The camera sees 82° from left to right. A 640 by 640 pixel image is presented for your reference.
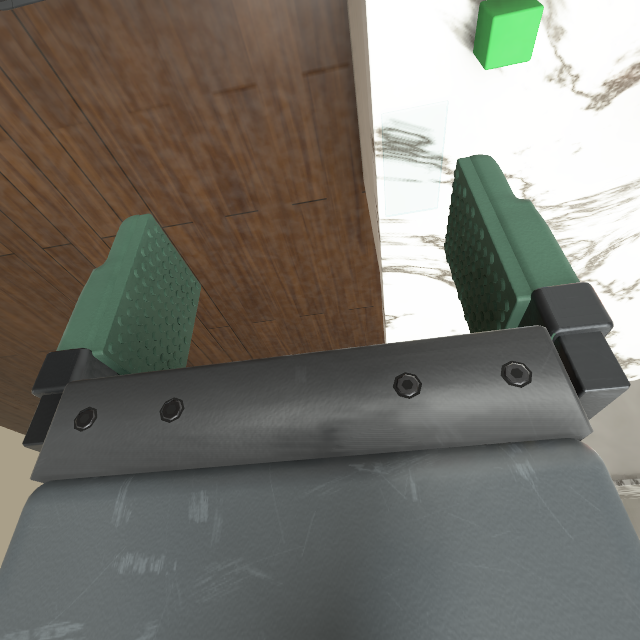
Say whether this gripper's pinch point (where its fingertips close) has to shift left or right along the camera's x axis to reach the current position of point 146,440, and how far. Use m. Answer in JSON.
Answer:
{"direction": "left", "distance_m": 0.027}

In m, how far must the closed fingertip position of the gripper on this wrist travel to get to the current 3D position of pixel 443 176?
0.322

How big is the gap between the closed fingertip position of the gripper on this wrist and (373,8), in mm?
252

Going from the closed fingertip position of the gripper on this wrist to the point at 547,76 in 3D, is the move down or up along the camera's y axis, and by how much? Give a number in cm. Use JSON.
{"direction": "up", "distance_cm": 17.9}

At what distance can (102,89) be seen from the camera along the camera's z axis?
110.6cm

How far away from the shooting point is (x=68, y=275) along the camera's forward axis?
1.755m

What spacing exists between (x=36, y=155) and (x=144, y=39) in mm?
592

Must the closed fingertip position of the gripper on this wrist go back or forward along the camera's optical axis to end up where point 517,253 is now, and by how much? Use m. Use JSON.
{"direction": "back", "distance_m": 0.045}

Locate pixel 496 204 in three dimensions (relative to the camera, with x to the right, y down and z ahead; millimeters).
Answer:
(44, -29, 92)

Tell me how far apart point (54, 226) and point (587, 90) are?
1.792 meters

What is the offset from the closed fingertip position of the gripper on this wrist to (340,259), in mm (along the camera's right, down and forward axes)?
(101, -255, 1610)

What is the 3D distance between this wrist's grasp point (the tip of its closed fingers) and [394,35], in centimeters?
25.8

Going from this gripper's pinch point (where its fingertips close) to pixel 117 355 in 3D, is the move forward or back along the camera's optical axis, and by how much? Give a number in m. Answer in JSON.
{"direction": "back", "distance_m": 0.034}

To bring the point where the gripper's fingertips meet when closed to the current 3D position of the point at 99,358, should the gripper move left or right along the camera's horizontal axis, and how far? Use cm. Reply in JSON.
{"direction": "left", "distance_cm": 5.0}

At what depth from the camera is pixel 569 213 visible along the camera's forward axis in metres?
0.440

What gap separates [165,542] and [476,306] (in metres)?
0.092

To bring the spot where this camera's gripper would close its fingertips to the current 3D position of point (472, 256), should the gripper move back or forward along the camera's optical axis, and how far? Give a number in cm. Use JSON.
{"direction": "back", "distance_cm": 2.7}

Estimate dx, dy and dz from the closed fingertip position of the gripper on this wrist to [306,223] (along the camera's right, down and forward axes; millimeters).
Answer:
(-53, -376, 1426)

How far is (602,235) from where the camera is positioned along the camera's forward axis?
18.58 inches

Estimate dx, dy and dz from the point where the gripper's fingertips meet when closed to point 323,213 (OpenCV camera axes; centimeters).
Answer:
(1.9, -40.7, 138.6)
